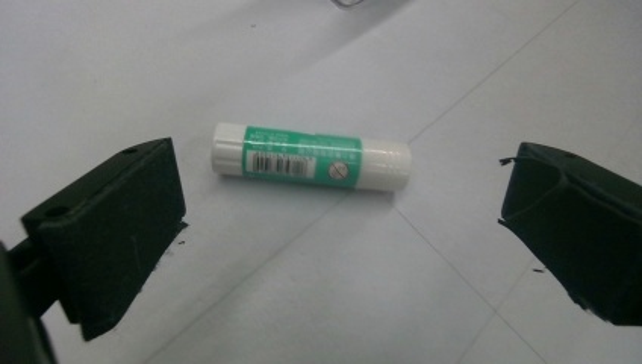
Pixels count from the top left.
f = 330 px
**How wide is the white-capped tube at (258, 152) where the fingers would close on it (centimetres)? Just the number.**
2.3

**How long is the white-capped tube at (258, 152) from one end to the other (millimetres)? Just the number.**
95

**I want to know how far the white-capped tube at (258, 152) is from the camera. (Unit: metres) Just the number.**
0.154

